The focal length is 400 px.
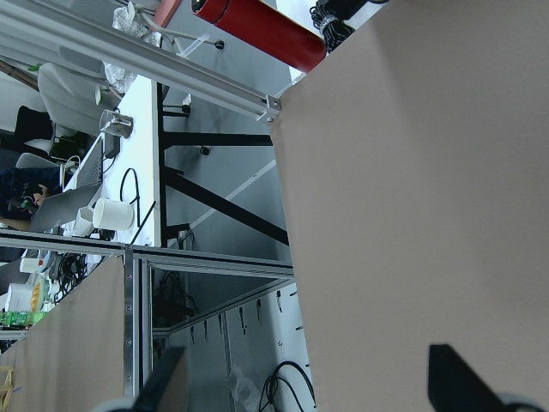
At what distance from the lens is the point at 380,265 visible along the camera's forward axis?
455mm

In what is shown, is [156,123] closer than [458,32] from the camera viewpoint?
No

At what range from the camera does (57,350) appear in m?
1.155

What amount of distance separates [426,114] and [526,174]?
0.418 ft

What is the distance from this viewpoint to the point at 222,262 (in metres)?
1.182

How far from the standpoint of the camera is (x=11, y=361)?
5.158 ft

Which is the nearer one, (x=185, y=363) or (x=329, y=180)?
(x=185, y=363)

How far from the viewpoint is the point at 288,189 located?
598 mm

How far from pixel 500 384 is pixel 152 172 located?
3.200ft

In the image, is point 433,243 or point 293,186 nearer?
point 433,243

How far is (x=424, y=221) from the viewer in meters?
0.422

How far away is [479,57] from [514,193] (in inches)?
5.83

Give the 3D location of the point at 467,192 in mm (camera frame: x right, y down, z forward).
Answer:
(189, -15, 390)

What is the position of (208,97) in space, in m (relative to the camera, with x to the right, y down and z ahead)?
(-0.093, -0.154, 0.557)

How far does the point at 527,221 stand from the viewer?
343 millimetres

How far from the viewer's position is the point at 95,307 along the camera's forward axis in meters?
1.001

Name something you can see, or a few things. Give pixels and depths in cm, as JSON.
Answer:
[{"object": "red cylinder", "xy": [257, 26], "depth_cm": 57.7}, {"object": "white mug", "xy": [111, 213], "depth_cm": 113.1}]

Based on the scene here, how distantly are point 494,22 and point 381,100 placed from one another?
13.9cm
